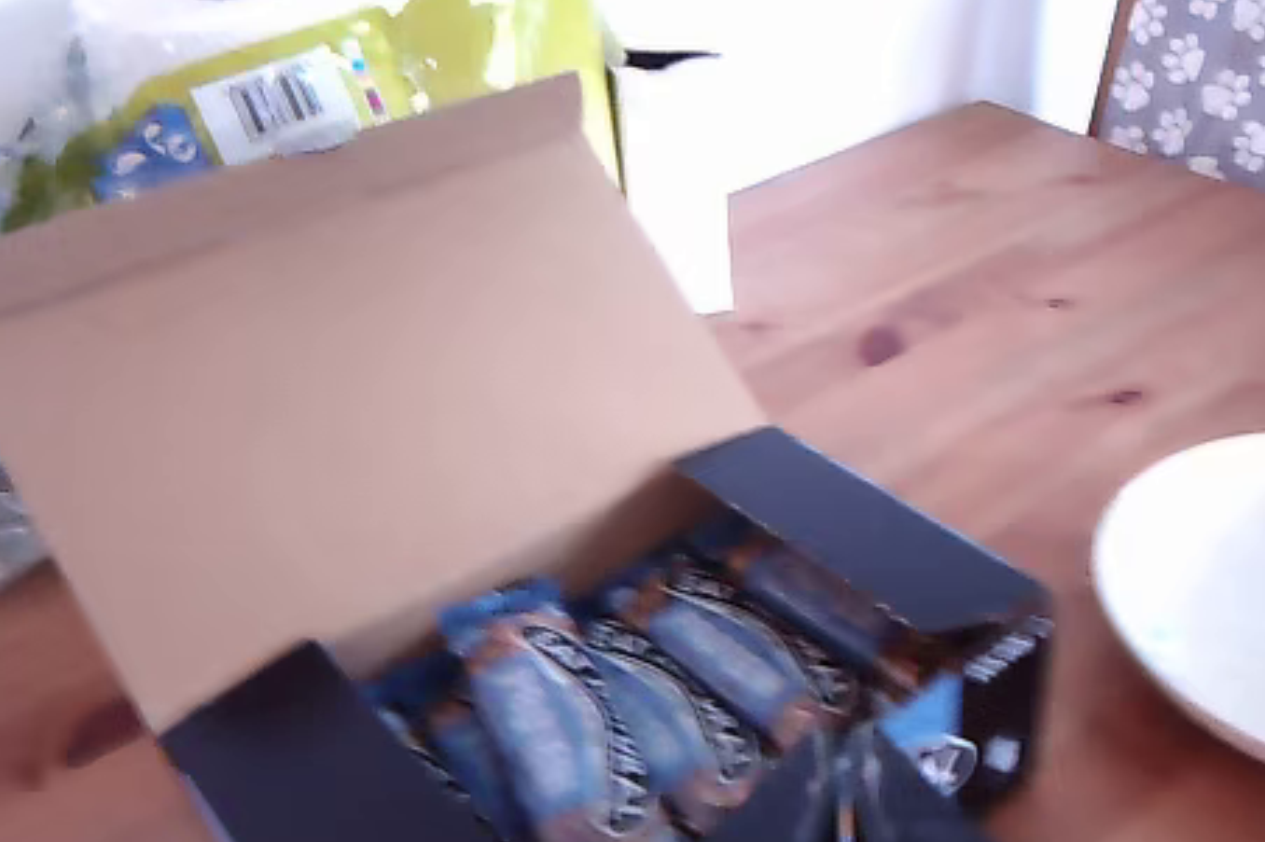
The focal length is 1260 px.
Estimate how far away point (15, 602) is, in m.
0.493
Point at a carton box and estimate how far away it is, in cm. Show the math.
Position in the image: (300, 401)
Edges: (140, 708), (739, 381)
Size in the image = √((739 - 140)² + (708 - 381)²) = 682 px
True size ≈ 22.4 cm
Distance = focal length · true size / size in the image = 1260 · 22.4 / 682 = 41.4 cm
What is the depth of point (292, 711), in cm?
34.0
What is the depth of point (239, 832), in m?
0.307
